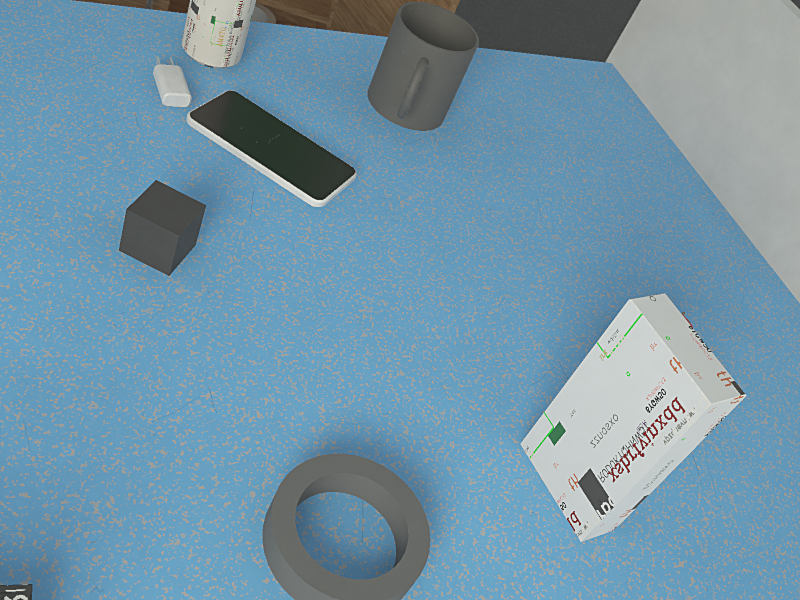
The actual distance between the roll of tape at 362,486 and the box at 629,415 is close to 18.6 cm.
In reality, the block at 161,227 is 6.3 cm wide.
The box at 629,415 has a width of 9.3 cm.
